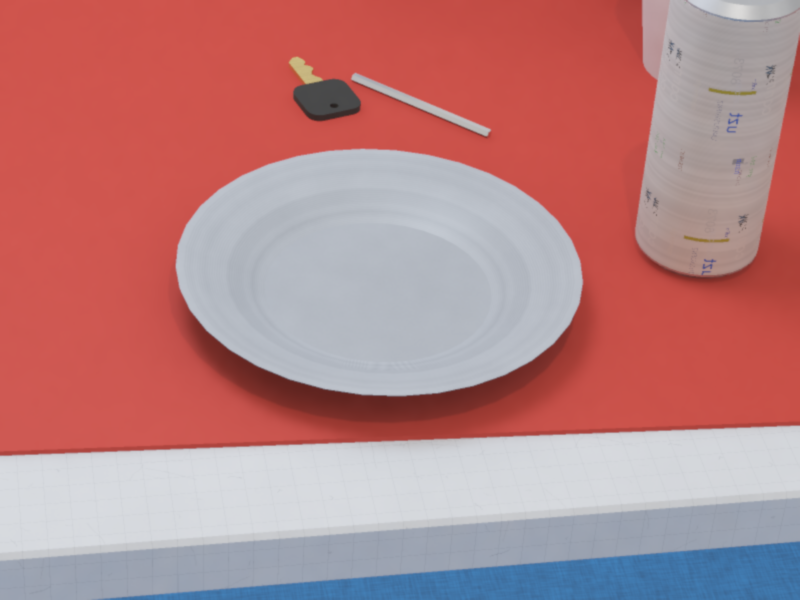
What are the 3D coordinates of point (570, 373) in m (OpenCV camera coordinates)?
(0.068, 0.029, 0.917)

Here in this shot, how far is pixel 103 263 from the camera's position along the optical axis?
3.136 feet

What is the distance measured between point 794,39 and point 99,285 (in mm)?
300

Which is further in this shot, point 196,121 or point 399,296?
point 196,121

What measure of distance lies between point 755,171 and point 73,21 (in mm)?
357

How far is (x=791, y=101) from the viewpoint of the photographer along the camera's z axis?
1087mm

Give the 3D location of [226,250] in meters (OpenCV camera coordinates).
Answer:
(-0.072, -0.021, 0.948)

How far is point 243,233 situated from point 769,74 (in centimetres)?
22.7

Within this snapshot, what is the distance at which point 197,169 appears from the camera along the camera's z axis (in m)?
1.014

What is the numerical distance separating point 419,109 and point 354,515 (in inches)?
10.76

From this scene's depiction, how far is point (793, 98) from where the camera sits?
1.089 m

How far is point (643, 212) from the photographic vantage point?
970 mm

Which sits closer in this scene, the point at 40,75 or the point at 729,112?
the point at 729,112

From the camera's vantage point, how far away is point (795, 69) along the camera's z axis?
111.0 centimetres

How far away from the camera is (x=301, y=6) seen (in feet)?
3.706

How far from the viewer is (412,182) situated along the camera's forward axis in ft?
3.258

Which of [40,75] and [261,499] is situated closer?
[261,499]

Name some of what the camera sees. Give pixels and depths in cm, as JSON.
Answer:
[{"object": "key", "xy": [322, 94], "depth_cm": 106.1}]
